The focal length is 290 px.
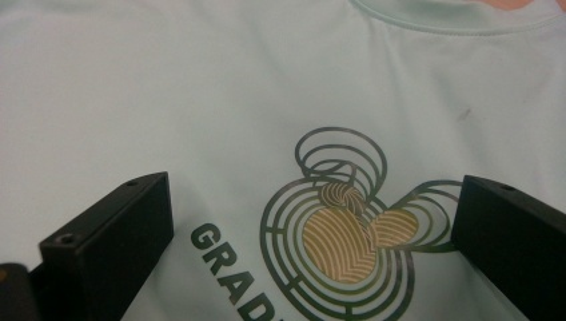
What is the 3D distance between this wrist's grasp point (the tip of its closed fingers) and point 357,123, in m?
0.03

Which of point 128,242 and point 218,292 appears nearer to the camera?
point 128,242

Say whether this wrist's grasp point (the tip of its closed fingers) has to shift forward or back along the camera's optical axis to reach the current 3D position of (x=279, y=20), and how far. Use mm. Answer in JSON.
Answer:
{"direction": "forward", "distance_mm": 31}

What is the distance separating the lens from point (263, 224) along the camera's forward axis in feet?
0.31

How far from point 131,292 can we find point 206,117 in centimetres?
7.0

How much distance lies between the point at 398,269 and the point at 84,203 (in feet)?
0.35

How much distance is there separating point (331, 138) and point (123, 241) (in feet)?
0.25

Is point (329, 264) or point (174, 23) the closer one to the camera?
point (329, 264)

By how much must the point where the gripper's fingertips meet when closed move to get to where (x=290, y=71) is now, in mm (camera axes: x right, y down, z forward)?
(-5, -45, 15)

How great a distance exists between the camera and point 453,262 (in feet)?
0.30

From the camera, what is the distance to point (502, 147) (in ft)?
0.36

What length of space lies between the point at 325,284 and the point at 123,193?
6.1 centimetres

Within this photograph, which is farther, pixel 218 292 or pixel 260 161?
pixel 260 161

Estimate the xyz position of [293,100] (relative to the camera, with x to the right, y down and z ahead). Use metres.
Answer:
(0.004, -0.024, 0.120)

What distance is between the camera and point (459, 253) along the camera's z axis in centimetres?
9.1

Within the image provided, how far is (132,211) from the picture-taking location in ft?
0.20

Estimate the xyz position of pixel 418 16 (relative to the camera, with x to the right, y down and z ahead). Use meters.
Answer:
(0.069, -0.073, 0.146)

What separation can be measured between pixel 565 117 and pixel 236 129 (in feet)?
0.43

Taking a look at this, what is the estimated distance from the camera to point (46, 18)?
0.472ft

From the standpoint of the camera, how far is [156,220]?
0.07m

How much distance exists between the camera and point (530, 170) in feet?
0.35

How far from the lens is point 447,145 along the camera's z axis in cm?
11.0

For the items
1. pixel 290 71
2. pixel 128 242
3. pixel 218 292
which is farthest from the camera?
pixel 290 71

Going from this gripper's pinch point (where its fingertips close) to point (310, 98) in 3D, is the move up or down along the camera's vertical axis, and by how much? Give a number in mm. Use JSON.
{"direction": "up", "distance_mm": 32}

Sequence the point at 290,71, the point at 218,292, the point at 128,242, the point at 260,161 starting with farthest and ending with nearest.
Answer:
the point at 290,71, the point at 260,161, the point at 218,292, the point at 128,242

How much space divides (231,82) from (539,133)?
0.412ft

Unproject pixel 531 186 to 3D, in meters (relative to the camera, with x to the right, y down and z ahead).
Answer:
(0.089, 0.009, 0.102)
